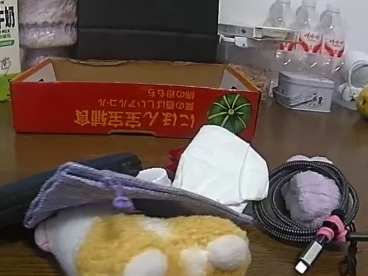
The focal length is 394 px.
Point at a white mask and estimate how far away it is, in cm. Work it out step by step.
Pixel: (226, 167)
Edges: (183, 151), (268, 185)
Span in the image = sqrt((268 - 183)^2 + (185 - 151)^2) = 92 px
Real span: about 8.0 cm
Distance from the camera = focal length * real span / span in the image = 394 * 8.0 / 92 = 34.3 cm
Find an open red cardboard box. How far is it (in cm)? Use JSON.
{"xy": [134, 106], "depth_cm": 49.3}
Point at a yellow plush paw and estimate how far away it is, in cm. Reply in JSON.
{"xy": [160, 264], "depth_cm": 19.3}
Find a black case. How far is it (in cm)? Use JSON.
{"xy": [8, 201], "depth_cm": 26.7}
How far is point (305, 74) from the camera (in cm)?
73.2
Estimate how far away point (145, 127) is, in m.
0.506
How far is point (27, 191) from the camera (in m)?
0.268
